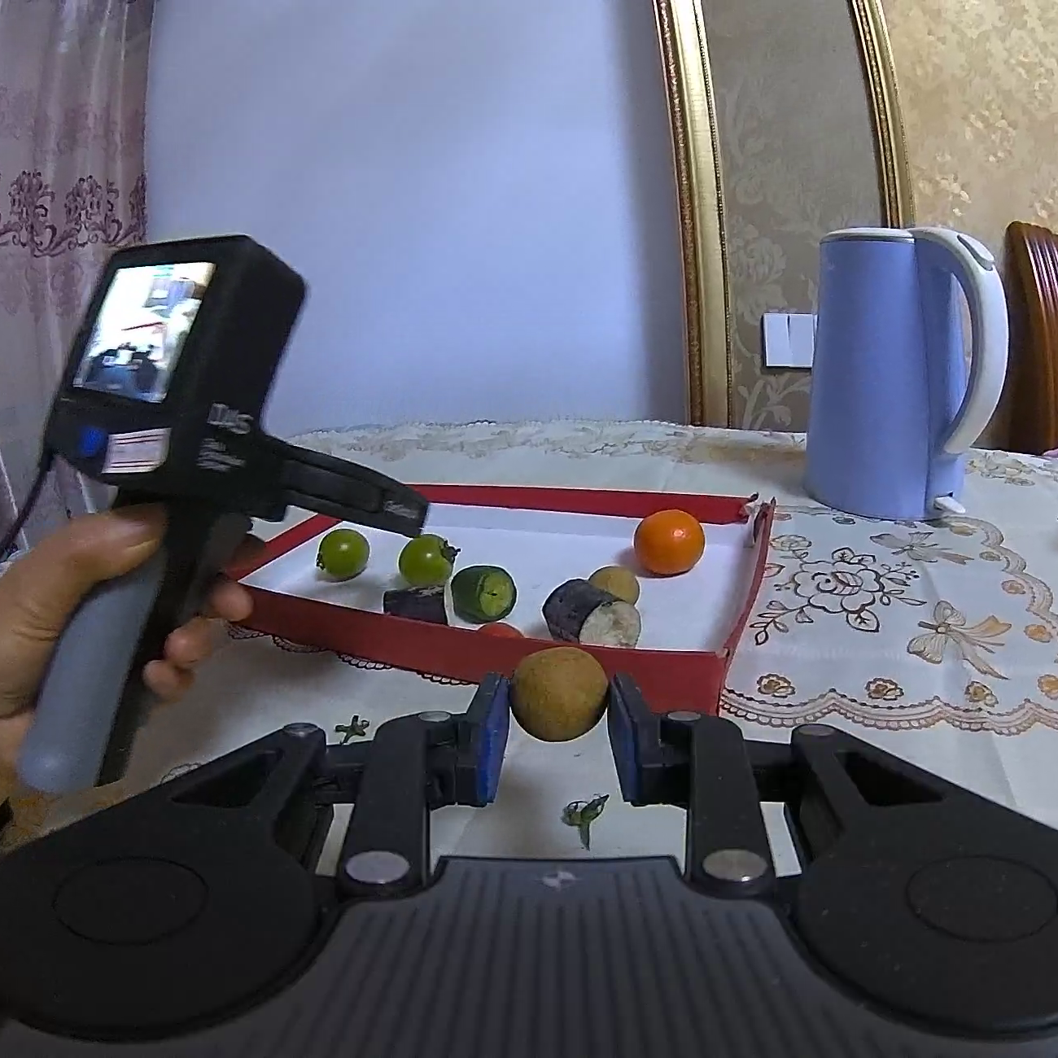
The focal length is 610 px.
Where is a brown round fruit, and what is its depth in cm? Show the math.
Pixel: (557, 688)
Endpoints: (559, 647), (559, 741)
Span in pixels = 741 - 647 = 94 px
True span ≈ 2.1 cm
Depth = focal length × true span / span in pixels = 610 × 2.1 / 94 = 13.6 cm
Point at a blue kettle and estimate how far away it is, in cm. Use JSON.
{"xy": [896, 417], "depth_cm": 40.6}
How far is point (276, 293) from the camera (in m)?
0.163
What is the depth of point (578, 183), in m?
0.962
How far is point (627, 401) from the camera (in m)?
1.103
